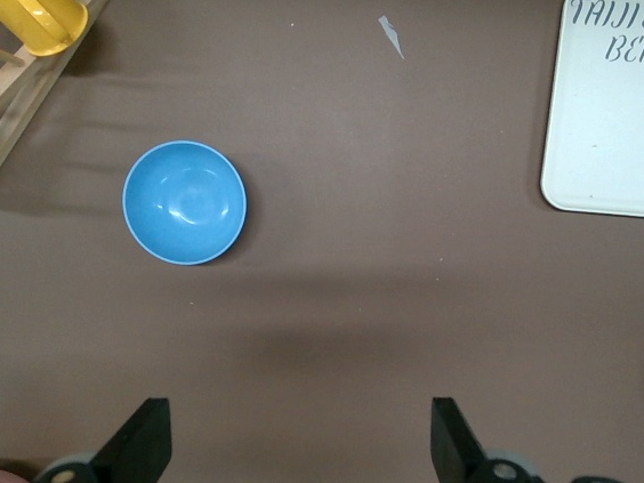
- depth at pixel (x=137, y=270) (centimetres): 54.4
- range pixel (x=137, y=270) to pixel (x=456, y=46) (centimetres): 46.5
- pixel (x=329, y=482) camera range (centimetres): 57.0
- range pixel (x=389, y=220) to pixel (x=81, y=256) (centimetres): 37.8
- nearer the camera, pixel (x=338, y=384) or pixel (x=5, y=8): pixel (x=5, y=8)
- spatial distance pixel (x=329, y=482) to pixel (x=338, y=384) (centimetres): 13.4
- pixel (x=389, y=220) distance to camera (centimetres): 53.3
